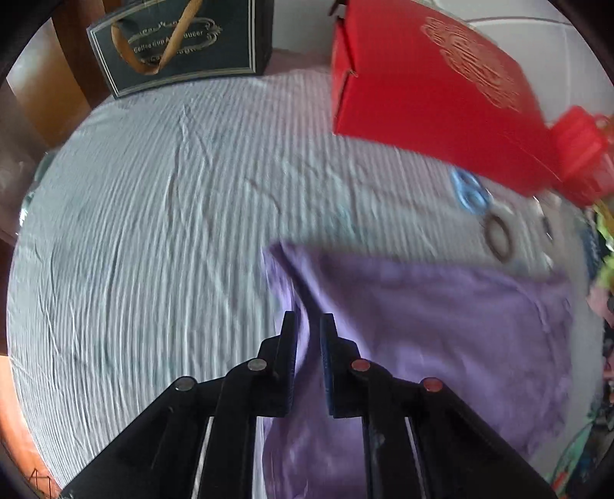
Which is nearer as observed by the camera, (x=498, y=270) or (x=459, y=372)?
(x=459, y=372)

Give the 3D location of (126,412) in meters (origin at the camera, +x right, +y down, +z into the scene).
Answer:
(-0.160, 0.137, 0.135)

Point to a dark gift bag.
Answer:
(180, 46)

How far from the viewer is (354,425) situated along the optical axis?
147 millimetres

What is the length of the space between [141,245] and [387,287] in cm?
22.1

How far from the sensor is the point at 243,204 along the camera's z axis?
0.20 m

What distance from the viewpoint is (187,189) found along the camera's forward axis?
7.93 inches

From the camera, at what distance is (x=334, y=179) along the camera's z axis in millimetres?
213

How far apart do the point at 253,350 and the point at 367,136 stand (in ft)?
0.77

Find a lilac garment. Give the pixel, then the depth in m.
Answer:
[441,326], 0.177 m

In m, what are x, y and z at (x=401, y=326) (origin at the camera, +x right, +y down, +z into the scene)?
(0.079, 0.054, 0.175)

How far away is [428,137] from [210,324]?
0.28 meters

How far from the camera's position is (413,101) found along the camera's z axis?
169 millimetres

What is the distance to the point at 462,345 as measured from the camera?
0.564ft

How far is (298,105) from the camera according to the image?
245 millimetres

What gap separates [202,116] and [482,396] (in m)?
0.44

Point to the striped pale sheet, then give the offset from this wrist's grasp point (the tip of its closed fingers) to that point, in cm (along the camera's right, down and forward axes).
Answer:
(134, 230), offset (-16.2, -6.3, 5.5)

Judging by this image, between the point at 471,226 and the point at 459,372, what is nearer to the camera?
the point at 459,372

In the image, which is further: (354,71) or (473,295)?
(473,295)

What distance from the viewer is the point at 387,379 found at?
0.07 metres
